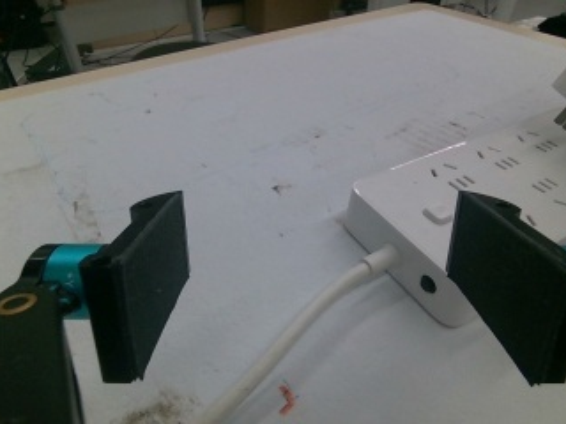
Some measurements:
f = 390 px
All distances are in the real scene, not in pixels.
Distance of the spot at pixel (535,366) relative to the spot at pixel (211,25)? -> ~114.4 in
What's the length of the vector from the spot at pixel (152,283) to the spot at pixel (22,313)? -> ~1.0 in
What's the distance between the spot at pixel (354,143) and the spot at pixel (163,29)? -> ~90.7 in
